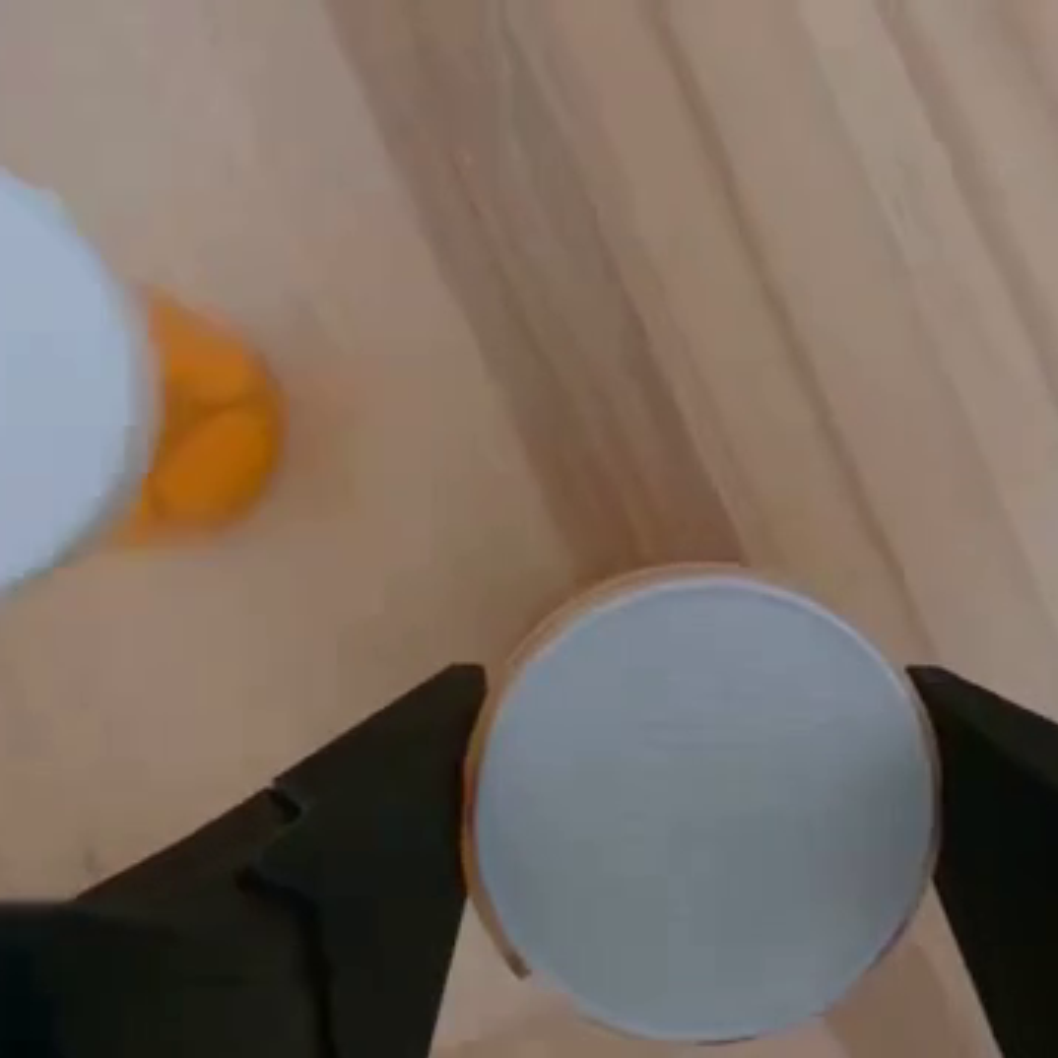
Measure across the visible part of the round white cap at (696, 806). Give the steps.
Real size ≈ 4.5 cm
Edge pixels: (474, 806), (935, 806)
Apparent size = 935 − 474 = 461 px
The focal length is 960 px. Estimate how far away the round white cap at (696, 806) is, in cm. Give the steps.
Depth = focal length × real size / apparent size = 960 × 4.5 / 461 = 9.4 cm
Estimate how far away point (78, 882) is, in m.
0.165
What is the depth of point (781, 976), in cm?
9.0
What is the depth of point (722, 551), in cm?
17.2
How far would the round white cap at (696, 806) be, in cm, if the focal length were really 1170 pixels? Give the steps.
Depth = focal length × real size / apparent size = 1170 × 4.5 / 461 = 11.4 cm
